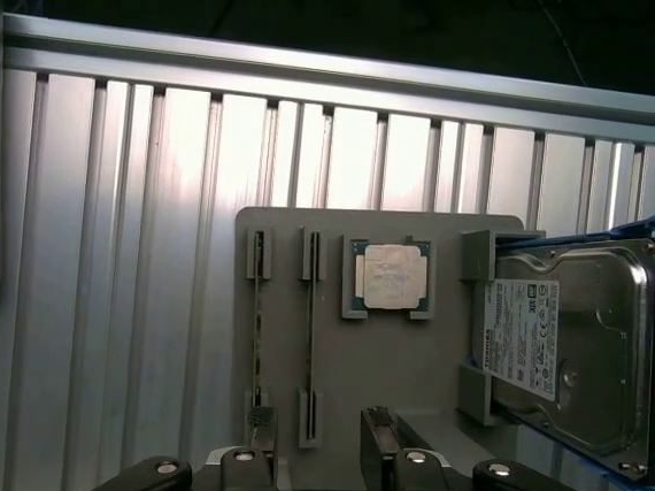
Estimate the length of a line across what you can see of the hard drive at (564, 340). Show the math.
Actual size ≈ 10.0 cm
Opposite edges: (564, 244), (564, 443)
Apparent size = 443 - 244 = 199 px
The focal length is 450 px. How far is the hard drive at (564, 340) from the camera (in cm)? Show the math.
Depth = focal length · actual size / apparent size = 450 · 10.0 / 199 = 22.6 cm
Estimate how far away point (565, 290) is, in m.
0.22
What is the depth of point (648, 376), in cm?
17.9
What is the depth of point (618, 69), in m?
1.17
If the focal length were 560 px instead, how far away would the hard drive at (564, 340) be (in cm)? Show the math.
Depth = focal length · actual size / apparent size = 560 · 10.0 / 199 = 28.1 cm
